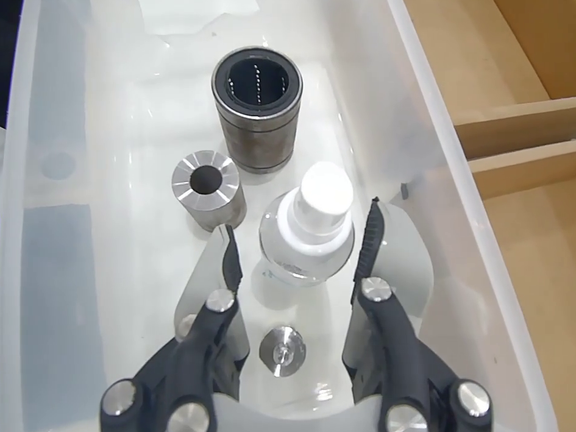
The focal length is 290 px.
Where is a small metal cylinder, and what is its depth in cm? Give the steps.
Location: (256, 84)
Edge pixels: (247, 47), (278, 169)
Span in pixels = √((278 - 247)² + (169 - 47)²) = 126 px
Real span ≈ 7.9 cm
Distance from the camera = focal length · real span / span in pixels = 290 · 7.9 / 126 = 18.2 cm
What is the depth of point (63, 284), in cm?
13.4
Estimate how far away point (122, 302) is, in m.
0.187
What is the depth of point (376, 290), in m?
0.089
